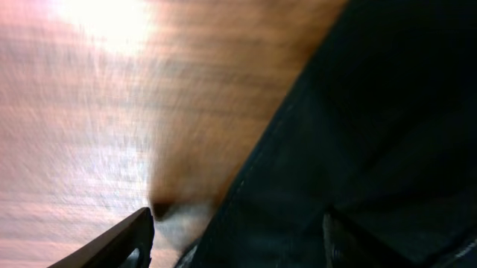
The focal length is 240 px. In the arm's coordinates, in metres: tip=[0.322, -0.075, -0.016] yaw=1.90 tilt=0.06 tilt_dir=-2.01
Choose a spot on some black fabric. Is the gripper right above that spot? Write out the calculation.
Black fabric: at (365, 150)
Where the gripper would land: (237, 214)
Offset right in the image: about 0.045 m
Offset up in the image: about 0.030 m
Image right, in the arm's axes = (cos(yaw), sin(yaw)) = (cos(1.90), sin(1.90)) = (-0.323, 0.946)
Image up, in the arm's axes = (-sin(yaw), cos(yaw)) = (-0.946, -0.323)
Move = offset right * image right + offset up * image up = 0.045 * (-0.323, 0.946) + 0.030 * (-0.946, -0.323) = (-0.043, 0.033) m
New position = tip + move = (0.322, -0.075) + (-0.043, 0.033) = (0.279, -0.042) m
Length of the move = sqrt((-0.043)^2 + 0.033^2) = 0.054 m
Lined up (within 0.02 m)? 0.054 >= 0.02, so no
